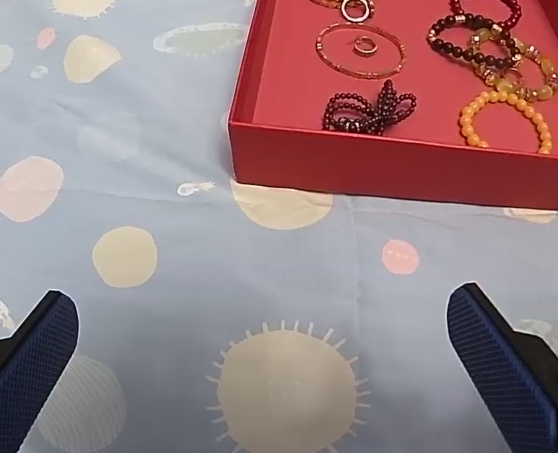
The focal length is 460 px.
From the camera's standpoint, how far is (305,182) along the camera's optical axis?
232 mm

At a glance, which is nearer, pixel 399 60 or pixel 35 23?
pixel 399 60

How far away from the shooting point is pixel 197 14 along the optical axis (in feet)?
1.02

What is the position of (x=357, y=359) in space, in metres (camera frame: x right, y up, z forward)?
(0.036, -0.061, 0.201)

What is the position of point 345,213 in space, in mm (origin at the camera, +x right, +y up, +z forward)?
(34, 6, 234)

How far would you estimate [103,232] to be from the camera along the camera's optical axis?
0.23 meters

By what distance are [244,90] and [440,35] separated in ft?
0.56

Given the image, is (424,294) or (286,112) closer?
(424,294)

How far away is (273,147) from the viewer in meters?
0.21

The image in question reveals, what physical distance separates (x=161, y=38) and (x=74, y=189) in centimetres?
13.2

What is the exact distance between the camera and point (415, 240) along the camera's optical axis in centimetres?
22.6

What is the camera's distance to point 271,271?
0.722 feet

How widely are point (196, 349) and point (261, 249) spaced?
0.194ft

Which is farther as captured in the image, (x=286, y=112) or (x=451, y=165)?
(x=286, y=112)

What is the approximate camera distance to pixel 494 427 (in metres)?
0.18

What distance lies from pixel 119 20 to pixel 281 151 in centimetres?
20.0

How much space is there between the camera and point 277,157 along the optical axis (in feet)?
0.71

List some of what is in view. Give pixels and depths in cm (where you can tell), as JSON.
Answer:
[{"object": "yellow-brown stone bracelet", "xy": [518, 65]}, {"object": "tabletop", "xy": [125, 150], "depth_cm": 25.1}, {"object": "small ring", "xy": [364, 44]}, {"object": "darker bead bracelet", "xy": [470, 41]}]
